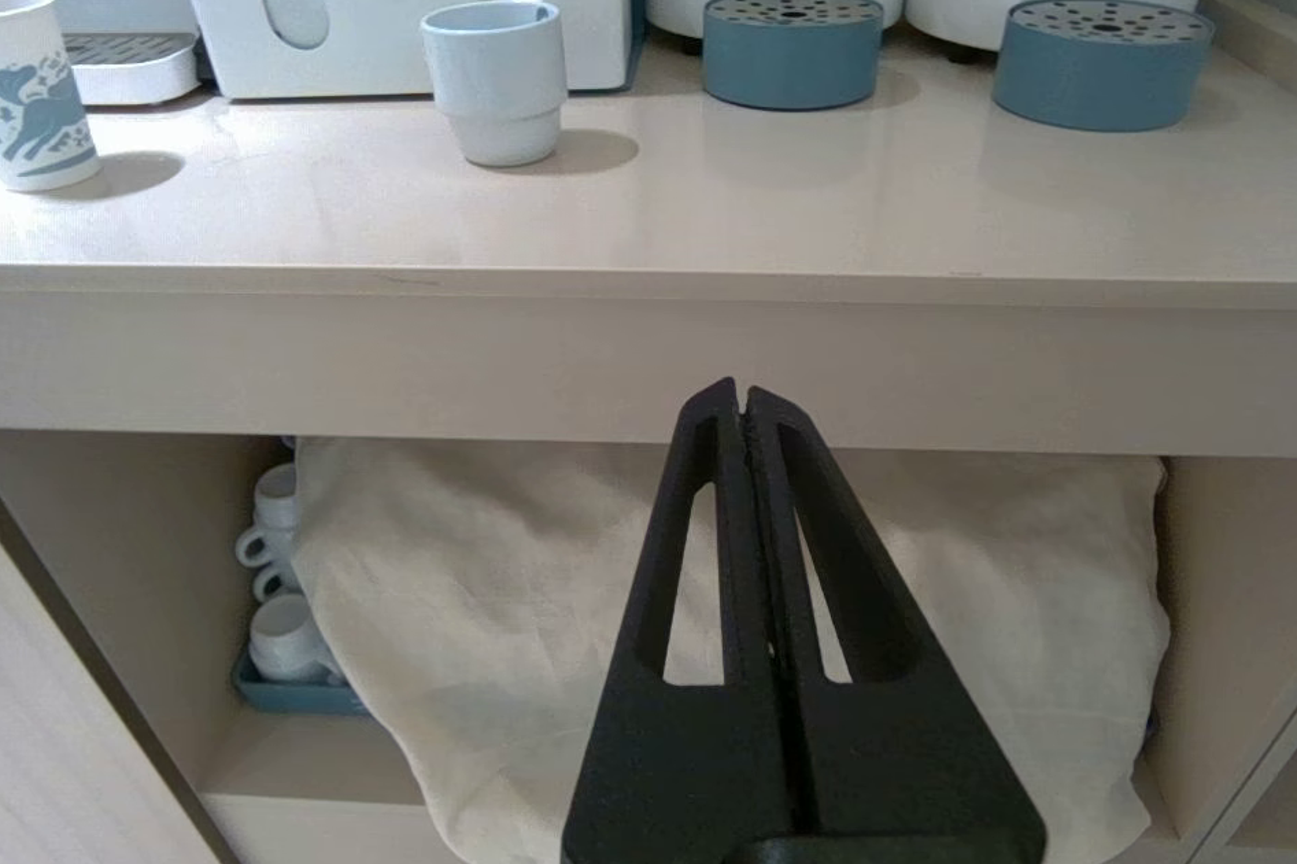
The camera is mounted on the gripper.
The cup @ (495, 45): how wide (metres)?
0.072

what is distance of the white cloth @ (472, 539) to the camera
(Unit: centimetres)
72.6

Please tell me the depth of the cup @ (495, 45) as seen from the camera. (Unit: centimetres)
46.0

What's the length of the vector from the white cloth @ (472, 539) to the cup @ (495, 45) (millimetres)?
394

